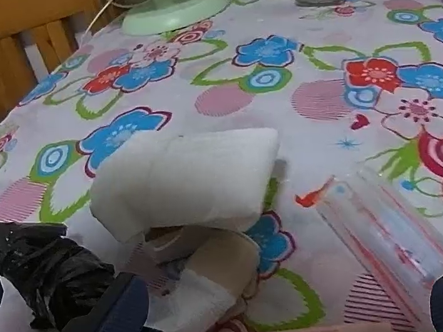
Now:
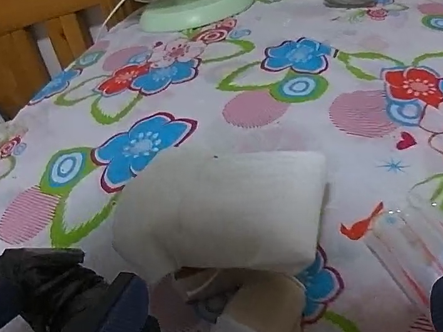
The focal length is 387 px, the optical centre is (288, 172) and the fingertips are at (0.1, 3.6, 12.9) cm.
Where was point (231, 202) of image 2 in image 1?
[190, 170]
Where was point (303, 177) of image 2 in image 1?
[255, 147]
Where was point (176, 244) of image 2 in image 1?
[143, 206]
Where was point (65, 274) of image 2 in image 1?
[51, 244]
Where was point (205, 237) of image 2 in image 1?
[168, 199]
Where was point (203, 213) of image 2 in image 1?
[166, 179]
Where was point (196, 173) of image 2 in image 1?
[162, 148]
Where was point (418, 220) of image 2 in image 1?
[365, 189]
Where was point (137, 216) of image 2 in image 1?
[110, 183]
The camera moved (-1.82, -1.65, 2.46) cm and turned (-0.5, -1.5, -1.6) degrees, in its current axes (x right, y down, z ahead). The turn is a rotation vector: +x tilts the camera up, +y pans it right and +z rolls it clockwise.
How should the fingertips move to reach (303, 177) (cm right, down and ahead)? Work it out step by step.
Match in image 1: (255, 147)
Lens distortion: small
Corrected for the turn = (255, 147) rotated by (0.5, 1.5, 1.6) degrees = (266, 143)
Shift in x = 266 - 303 = -37 px
Pixels from centre = 266 - 288 = -22 px
Depth = (focal length * move right - pixels from centre * move ahead) / shift = (387 * (-1.82) - (-22) * 2.46) / (-37) = (-704.34 - (-54.12)) / (-37) = -650.22 / (-37) = 17.6 cm
Right of the camera = (x - centre x) * depth / focal length = (303 - 288) * 17.6 / 387 = 0.7 cm
Down from the camera = (y - centre y) * depth / focal length = (177 - 172) * 17.6 / 387 = 0.2 cm
From the fingertips = (right, down, depth) - fingertips = (0.7, 0.2, 17.6) - (0.1, 3.6, 12.9) = (0.6, -3.4, 4.7) cm
Would closing now pinch that exact spot? no
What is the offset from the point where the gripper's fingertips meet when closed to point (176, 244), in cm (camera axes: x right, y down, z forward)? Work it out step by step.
Match in image 1: (143, 206)
Lens distortion: small
Corrected for the turn = (143, 206) rotated by (0.5, 1.5, 1.6) degrees = (154, 198)
Shift in y = 198 - 244 = -46 px
Pixels from centre = 198 - 172 = 26 px
Depth = (focal length * move down - pixels from centre * move ahead) / shift = (387 * (-1.65) - 26 * 2.46) / (-46) = (-638.55 - 63.96) / (-46) = -702.51 / (-46) = 15.3 cm
Right of the camera: about -4.6 cm
Down from the camera: about 3.0 cm
From the fingertips = (right, down, depth) - fingertips = (-4.6, 3.0, 15.3) - (0.1, 3.6, 12.9) = (-4.7, -0.6, 2.4) cm
Would closing now pinch that exact spot? no
